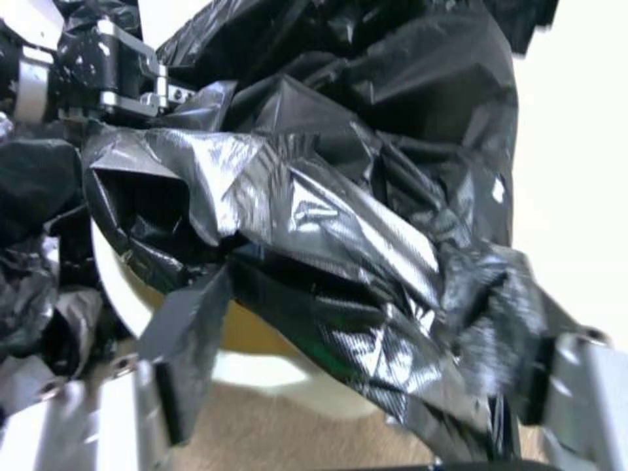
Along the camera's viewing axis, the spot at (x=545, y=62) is 37.5cm out.
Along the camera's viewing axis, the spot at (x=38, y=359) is 37.8cm out.
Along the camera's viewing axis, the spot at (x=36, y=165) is 44.7cm out.
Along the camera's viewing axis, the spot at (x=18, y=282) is 38.5cm out.
